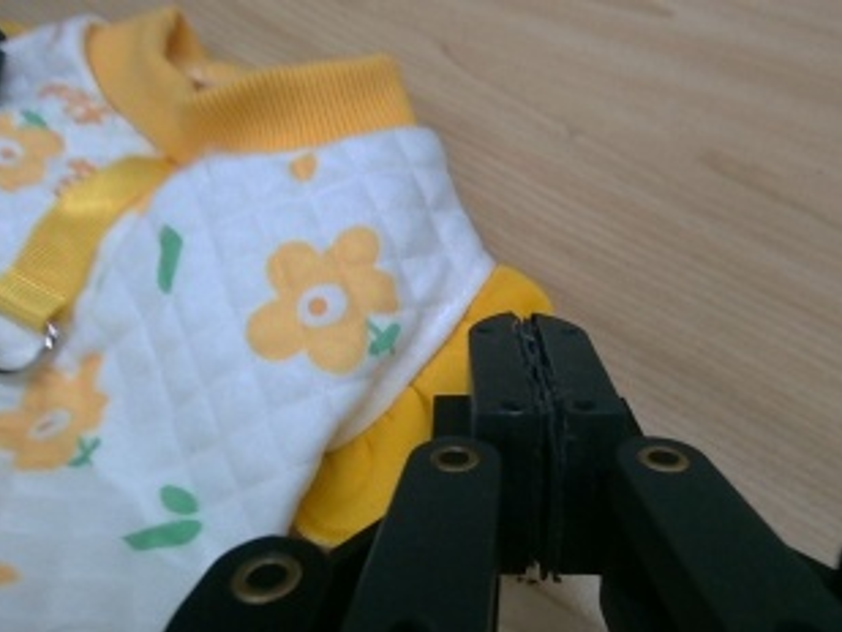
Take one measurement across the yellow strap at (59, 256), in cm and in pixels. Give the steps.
Real size ≈ 4.6 cm
Edges: (13, 317), (135, 159)
Size in the image = √((135 − 13)² + (317 − 159)²) = 200 px
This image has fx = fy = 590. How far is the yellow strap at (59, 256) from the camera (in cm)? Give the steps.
Distance from the camera = focal length × real size / size in the image = 590 × 4.6 / 200 = 13.6 cm
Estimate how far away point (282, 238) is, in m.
0.12
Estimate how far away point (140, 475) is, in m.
0.11
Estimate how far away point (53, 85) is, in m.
0.16
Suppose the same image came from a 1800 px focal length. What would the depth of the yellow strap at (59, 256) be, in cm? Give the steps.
Distance from the camera = focal length × real size / size in the image = 1800 × 4.6 / 200 = 41.4 cm
